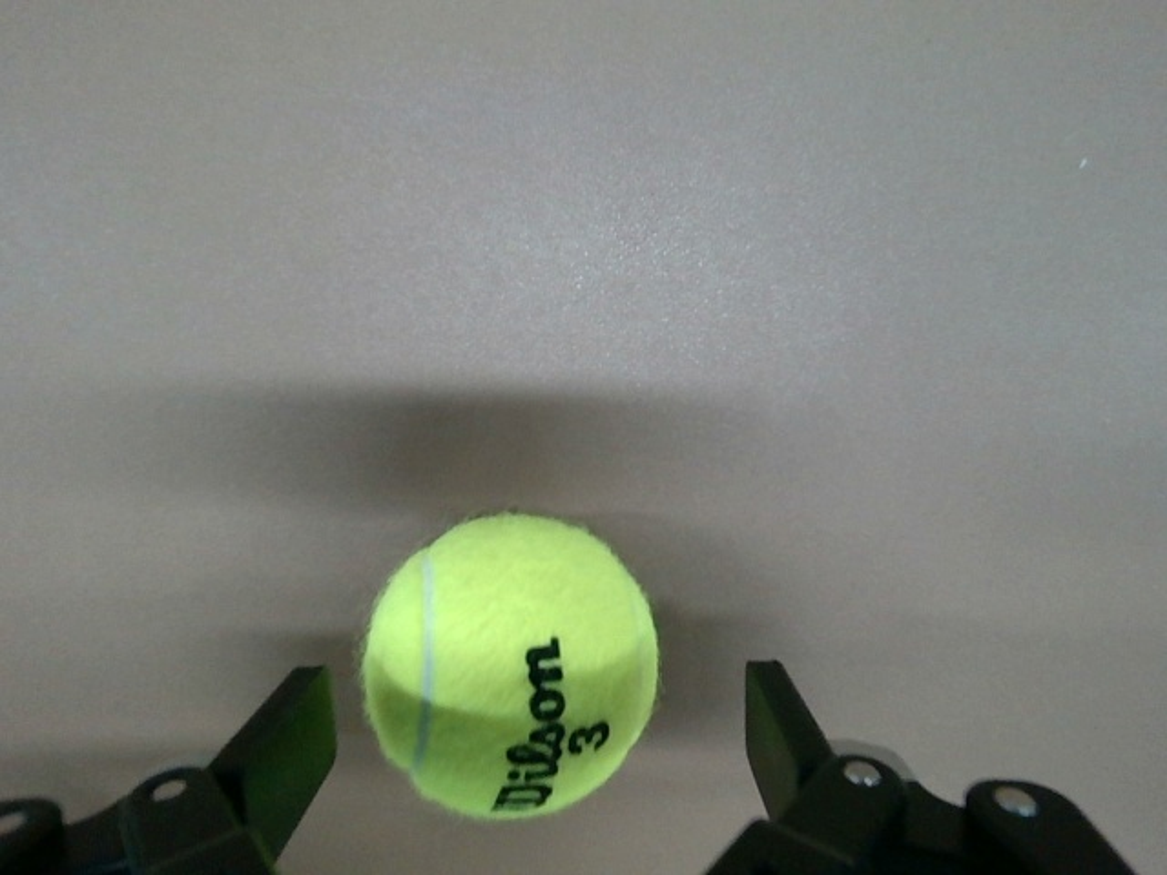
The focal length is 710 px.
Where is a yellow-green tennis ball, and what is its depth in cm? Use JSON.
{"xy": [507, 666], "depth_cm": 13.6}
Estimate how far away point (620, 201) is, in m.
0.179
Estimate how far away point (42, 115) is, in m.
0.172
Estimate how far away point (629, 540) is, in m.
0.189
